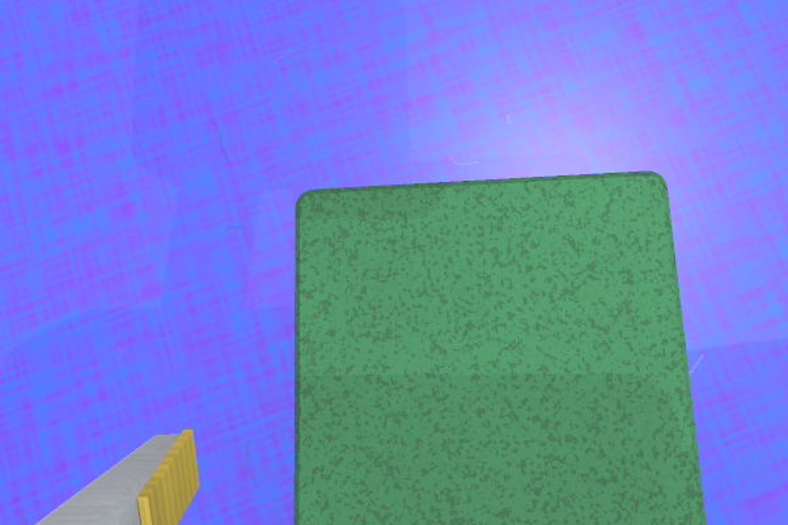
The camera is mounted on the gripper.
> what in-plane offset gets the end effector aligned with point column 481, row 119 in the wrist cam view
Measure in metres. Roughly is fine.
Left by 0.01m, then up by 0.04m.
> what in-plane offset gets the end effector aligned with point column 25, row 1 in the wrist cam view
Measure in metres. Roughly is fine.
Left by 0.11m, then up by 0.06m.
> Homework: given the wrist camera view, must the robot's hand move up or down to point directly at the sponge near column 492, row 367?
Up.
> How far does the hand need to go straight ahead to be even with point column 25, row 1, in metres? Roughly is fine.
0.07m.
